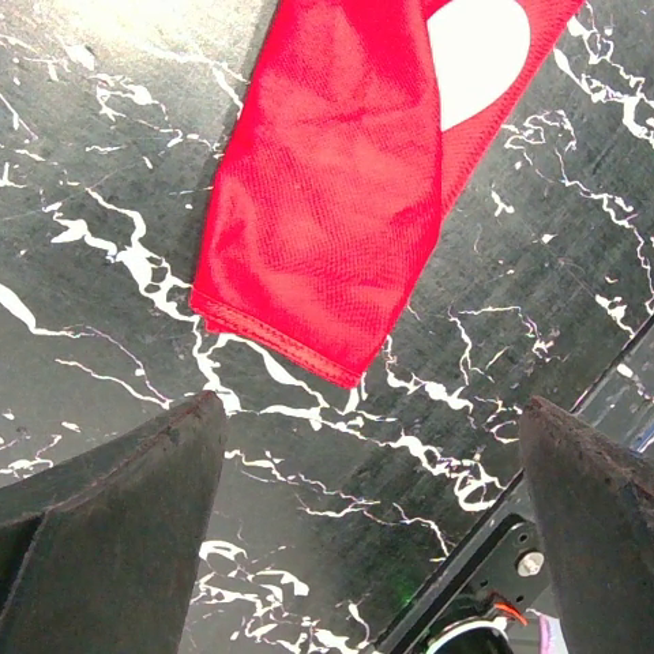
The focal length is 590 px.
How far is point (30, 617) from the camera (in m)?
0.067
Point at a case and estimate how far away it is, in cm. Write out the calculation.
Position in the image: (330, 205)
Endpoints: (250, 79), (456, 200)
Size in pixels = sqrt((456 - 250)**2 + (200 - 79)**2) = 239 px
Real size ~ 9.8 cm
Distance = focal length * real size / size in pixels = 590 * 9.8 / 239 = 24.2 cm
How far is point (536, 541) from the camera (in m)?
0.397
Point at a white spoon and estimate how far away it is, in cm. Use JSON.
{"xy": [477, 55], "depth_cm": 22.8}
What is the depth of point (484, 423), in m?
0.335
